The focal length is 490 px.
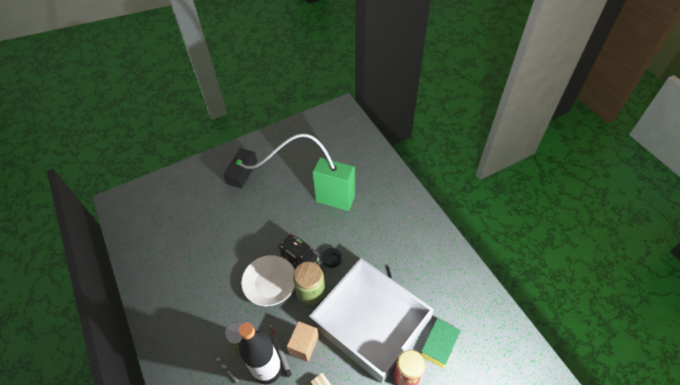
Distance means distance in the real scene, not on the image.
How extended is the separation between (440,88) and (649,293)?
1483mm

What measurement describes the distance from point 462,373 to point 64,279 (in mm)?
1870

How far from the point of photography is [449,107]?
2788 millimetres

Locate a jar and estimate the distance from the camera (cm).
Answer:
(309, 283), 126.6 cm

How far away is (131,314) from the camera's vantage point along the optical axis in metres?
1.350

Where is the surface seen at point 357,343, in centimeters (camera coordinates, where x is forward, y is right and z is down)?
(128.8, 4.6, 40.0)

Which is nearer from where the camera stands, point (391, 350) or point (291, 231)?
point (391, 350)

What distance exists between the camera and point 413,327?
51.53 inches

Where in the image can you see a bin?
(371, 319)

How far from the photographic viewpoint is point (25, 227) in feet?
7.839

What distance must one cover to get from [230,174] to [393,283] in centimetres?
63.2

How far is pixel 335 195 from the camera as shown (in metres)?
1.486

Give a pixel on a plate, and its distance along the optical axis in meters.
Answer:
(268,280), 1.397 meters

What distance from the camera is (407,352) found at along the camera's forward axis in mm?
1153

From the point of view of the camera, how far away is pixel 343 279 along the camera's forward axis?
4.345ft

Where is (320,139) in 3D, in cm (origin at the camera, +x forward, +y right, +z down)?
(170.8, -6.8, -18.6)

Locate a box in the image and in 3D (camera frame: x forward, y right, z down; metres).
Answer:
(298, 250), at (1.393, -0.119, 0.168)

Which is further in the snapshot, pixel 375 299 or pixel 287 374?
pixel 375 299

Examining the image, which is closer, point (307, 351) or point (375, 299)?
point (307, 351)

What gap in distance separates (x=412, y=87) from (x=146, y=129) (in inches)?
59.81

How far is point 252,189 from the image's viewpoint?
1.591 metres
